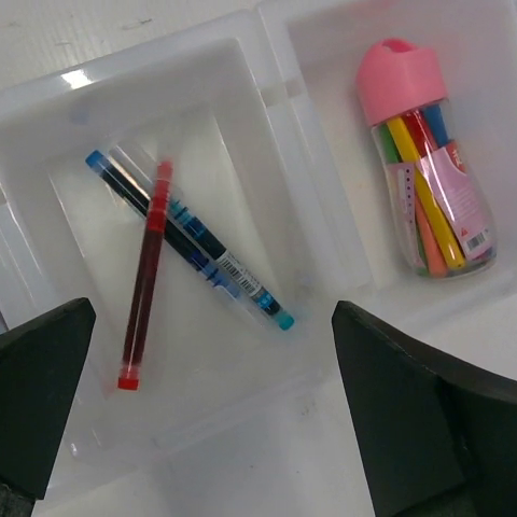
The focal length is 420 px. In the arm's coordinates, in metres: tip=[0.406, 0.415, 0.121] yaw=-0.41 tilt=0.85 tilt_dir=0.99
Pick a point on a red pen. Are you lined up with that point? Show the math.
Red pen: pixel (139, 315)
Spot straight below the gripper: (188, 282)
Error right in the picture ≈ -0.027 m
Error up in the picture ≈ -0.014 m
Picture right, in the arm's axes = (cos(yaw), sin(yaw)) = (cos(-0.41), sin(-0.41)) = (0.917, -0.399)
Picture up, in the arm's axes = (-sin(yaw), cos(yaw)) = (0.399, 0.917)
Move = error right × picture right + error up × picture up = -0.027 × (0.917, -0.399) + (-0.014) × (0.399, 0.917) = (-0.030, -0.002) m
New position = tip + move = (0.406, 0.415) + (-0.030, -0.002) = (0.376, 0.413) m
Distance to move = √((-0.030)² + (-0.002)²) = 0.030 m
Lined up (within 0.02 m)? 0.030 ≥ 0.02, so no
